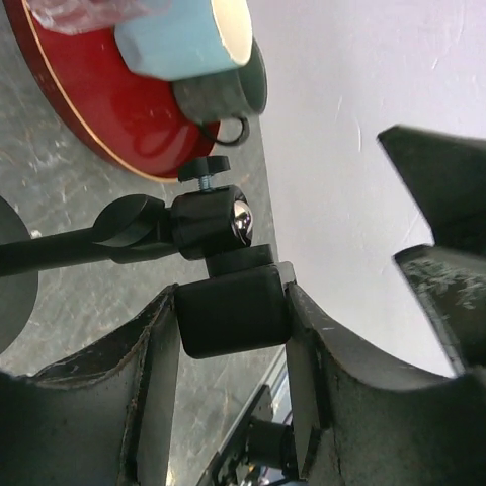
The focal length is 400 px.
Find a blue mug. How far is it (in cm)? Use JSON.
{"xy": [197, 37], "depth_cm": 32.9}
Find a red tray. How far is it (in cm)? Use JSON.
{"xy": [122, 111], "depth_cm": 37.8}
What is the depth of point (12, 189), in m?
0.28
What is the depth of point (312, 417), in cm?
8.0
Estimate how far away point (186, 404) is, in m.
0.47
